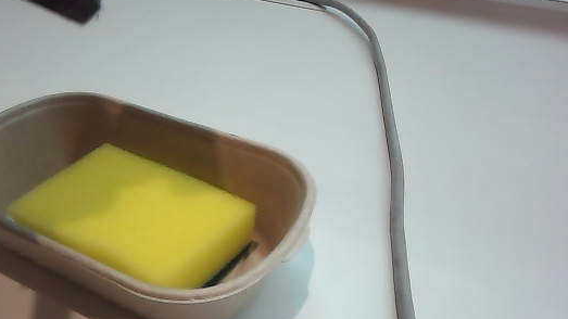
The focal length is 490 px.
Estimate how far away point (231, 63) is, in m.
0.442
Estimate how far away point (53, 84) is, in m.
0.415
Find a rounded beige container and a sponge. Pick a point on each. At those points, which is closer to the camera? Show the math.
Rounded beige container: pixel (28, 142), depth ≈ 28.8 cm
Sponge: pixel (144, 218), depth ≈ 24.1 cm
Depths: 24.1 < 28.8
Answer: sponge
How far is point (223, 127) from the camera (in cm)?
36.1
